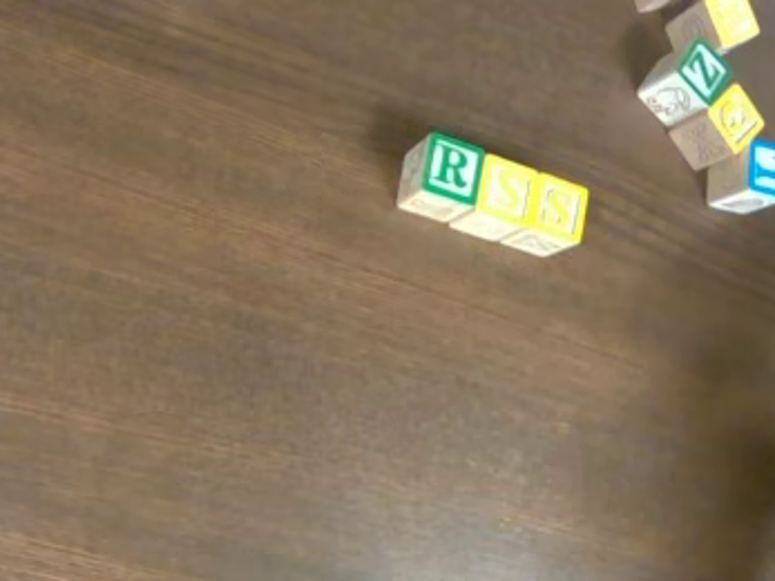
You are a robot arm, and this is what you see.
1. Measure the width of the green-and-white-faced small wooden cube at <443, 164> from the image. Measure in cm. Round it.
Probably around 4 cm.
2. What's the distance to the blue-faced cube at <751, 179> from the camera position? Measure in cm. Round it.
The camera is 41 cm from the blue-faced cube at <751, 179>.
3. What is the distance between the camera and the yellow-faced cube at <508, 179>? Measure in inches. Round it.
That's 14 in.
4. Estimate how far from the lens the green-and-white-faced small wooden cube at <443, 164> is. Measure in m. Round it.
Roughly 0.35 m from the viewpoint.
